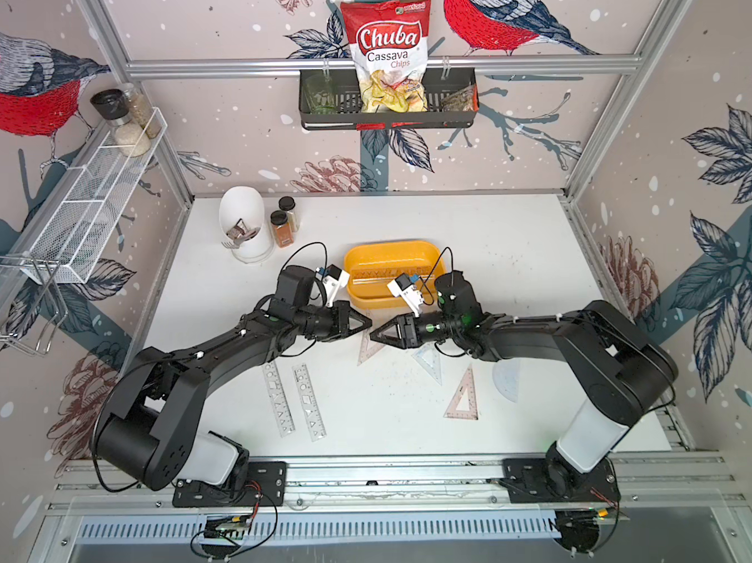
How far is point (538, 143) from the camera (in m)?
1.17
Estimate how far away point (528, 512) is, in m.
0.72
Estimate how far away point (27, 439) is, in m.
0.61
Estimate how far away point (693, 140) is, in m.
0.82
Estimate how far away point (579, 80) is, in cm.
101.6
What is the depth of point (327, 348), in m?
0.92
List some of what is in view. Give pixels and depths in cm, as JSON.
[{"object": "pink right-angle set square", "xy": [466, 386], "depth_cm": 86.2}, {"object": "red Chuba cassava chips bag", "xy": [388, 39], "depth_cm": 81.9}, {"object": "chrome wire rack", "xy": [4, 301], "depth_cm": 59.9}, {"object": "glass jar on shelf", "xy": [141, 110], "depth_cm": 86.4}, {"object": "short clear stencil ruler", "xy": [313, 417], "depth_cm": 82.4}, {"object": "white egg-shaped container", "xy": [244, 222], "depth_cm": 108.2}]
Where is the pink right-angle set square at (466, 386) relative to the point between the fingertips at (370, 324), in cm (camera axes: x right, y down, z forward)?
20.5, 13.7, 2.4
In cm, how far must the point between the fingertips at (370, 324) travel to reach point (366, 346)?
4.6
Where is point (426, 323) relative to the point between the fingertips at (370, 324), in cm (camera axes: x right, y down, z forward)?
10.7, -1.4, -5.1
